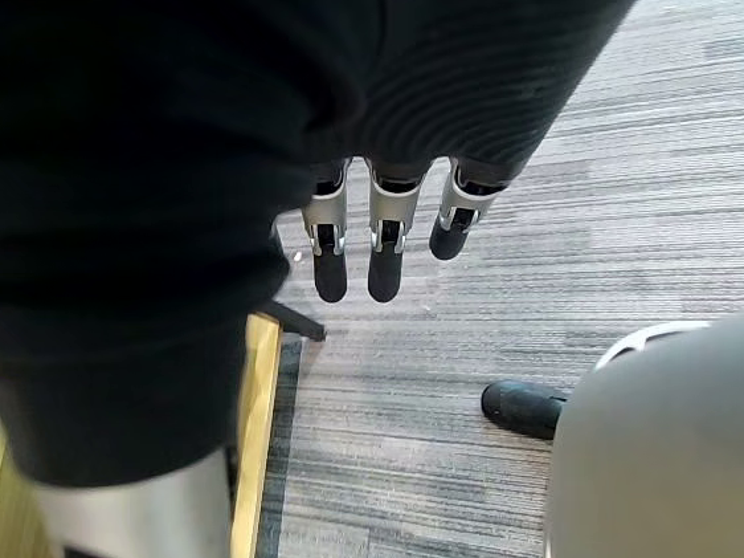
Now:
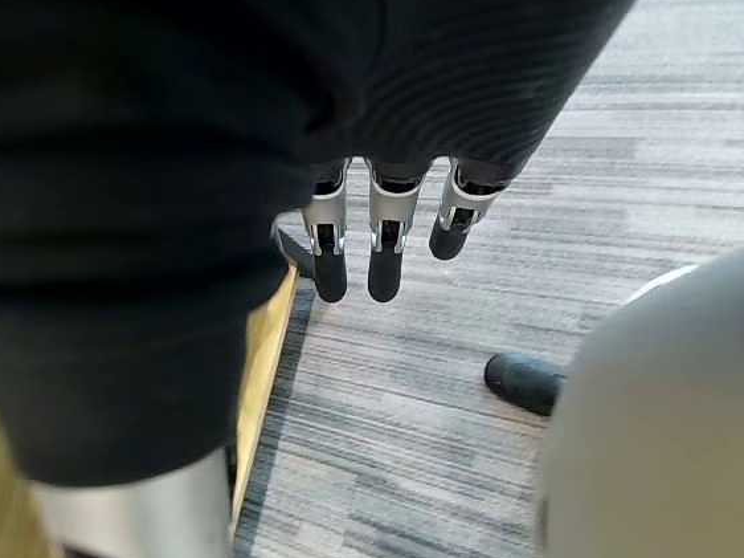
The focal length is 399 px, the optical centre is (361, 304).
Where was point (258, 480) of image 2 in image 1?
[267, 550]
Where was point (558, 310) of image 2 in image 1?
[542, 332]
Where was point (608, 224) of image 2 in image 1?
[575, 243]
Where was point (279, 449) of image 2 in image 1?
[285, 514]
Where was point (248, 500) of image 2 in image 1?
out of view
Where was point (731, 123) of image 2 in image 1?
[673, 135]
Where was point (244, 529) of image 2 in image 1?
out of view
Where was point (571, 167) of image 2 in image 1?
[531, 193]
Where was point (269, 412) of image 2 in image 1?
[269, 475]
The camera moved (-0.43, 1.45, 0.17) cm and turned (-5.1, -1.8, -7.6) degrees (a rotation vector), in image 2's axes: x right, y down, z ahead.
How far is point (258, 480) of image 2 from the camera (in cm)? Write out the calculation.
In image 1: (267, 550)
Lens distortion: small
With the camera's turn undone = (267, 550) rotated by (5.1, 1.8, 7.6) degrees = (257, 489)
Parallax in y = 489 - 480 = 9 px, too small to triangulate
Depth ≈ 62.1 cm
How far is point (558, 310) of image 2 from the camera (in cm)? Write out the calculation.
In image 1: (542, 332)
Lens distortion: small
With the camera's turn undone = (542, 332) rotated by (5.1, 1.8, 7.6) degrees = (553, 321)
Parallax in y = 321 - 310 = 11 px
Pixels from centre = 321 - 304 = 17 px
Depth = (focal length · move down - pixels from centre · move ahead) / parallax = (399 · 1.45 - 17 · 0.17) / 11 = (578.55 - 2.89) / 11 = 575.66 / 11 = 52.3 cm
